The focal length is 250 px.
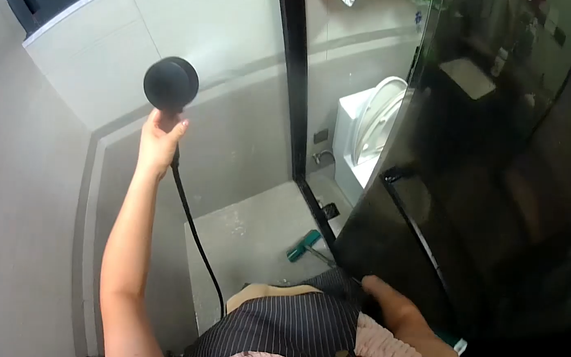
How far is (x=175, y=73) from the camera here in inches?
12.82

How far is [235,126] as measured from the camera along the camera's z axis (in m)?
1.073

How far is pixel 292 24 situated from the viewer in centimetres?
74.0

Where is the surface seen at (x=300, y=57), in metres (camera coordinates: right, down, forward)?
(0.067, -0.444, 0.853)

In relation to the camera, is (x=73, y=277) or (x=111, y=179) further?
(x=111, y=179)

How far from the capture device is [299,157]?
4.746 ft

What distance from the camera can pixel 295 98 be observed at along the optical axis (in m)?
1.057

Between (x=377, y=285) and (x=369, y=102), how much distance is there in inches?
28.94

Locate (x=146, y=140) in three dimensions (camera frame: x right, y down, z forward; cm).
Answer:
(-22.6, -6.3, 36.4)

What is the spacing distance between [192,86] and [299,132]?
945 millimetres

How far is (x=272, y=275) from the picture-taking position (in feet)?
4.808

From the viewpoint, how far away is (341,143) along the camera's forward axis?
1322 millimetres

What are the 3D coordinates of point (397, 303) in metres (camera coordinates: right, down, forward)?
(0.260, 0.277, 0.476)

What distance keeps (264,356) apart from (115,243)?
0.907ft

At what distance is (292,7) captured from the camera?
2.229 feet

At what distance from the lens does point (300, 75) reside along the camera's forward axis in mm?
950

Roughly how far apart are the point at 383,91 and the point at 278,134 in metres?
0.548

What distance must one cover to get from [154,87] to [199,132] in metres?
0.707

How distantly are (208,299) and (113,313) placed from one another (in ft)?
3.994
